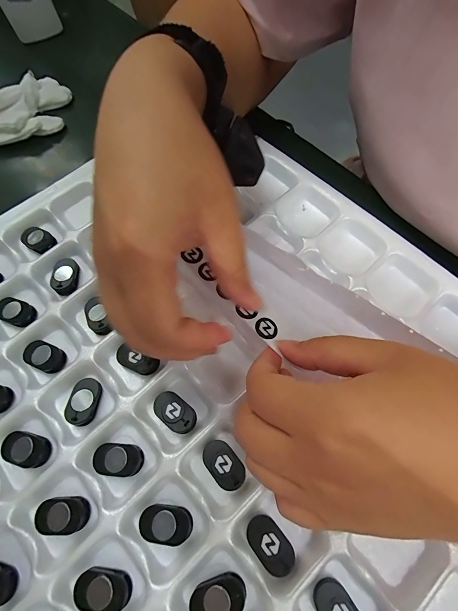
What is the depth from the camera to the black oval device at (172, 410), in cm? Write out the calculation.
Opposite edges: (156, 397), (193, 429)
True span across the line of sight ≈ 3.1 cm
Span in the image = √((193 − 156)² + (429 − 397)²) = 49 px
Focal length ≈ 320 px
Depth = focal length × true span / span in the image = 320 × 3.1 / 49 = 20.2 cm
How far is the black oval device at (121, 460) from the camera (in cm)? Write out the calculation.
Opposite edges: (93, 457), (143, 462)
True span across the line of sight ≈ 3.0 cm
Span in the image = √((143 − 93)² + (462 − 457)²) = 50 px
Depth = focal length × true span / span in the image = 320 × 3.0 / 50 = 19.2 cm
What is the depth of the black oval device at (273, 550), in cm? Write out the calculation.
Opposite edges: (251, 518), (290, 573)
True span across the line of sight ≈ 3.6 cm
Span in the image = √((290 − 251)² + (573 − 518)²) = 67 px
Depth = focal length × true span / span in the image = 320 × 3.6 / 67 = 17.2 cm
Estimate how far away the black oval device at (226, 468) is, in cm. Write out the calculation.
Opposite edges: (208, 442), (239, 487)
True span across the line of sight ≈ 3.2 cm
Span in the image = √((239 − 208)² + (487 − 442)²) = 55 px
Depth = focal length × true span / span in the image = 320 × 3.2 / 55 = 18.6 cm
